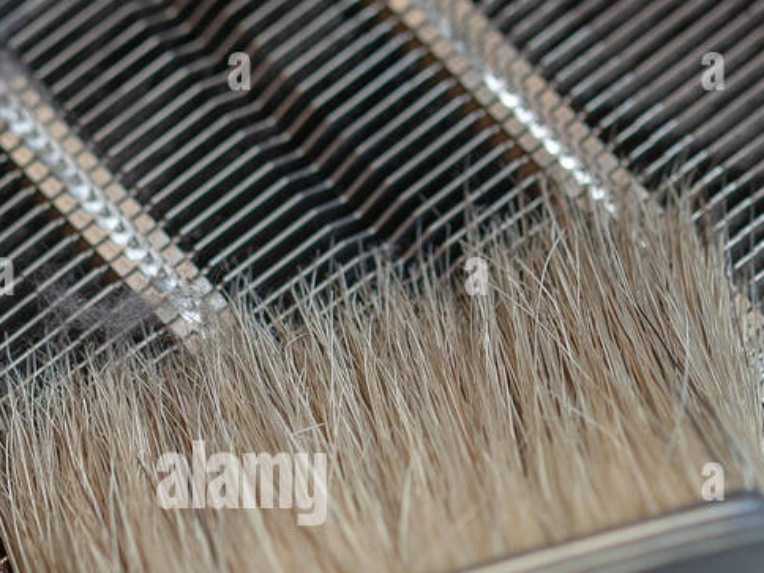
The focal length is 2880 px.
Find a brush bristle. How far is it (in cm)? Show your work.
Pixel: (393, 436)
Endpoints: (13, 553), (745, 319)
Span in the image = sqrt((745 - 13)**2 + (553 - 319)**2) = 768 px
Real span ~ 5.6 cm
Depth = focal length * real span / span in the image = 2880 * 5.6 / 768 = 21.0 cm
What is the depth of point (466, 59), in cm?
23.4
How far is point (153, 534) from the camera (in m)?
0.203
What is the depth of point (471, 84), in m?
0.233
